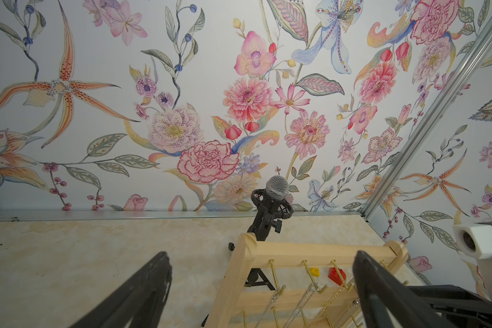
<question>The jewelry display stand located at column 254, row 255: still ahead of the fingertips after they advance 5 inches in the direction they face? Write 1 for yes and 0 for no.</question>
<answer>0</answer>
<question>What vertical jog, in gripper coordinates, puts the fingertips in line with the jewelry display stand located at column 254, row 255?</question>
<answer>2.8 inches down</answer>
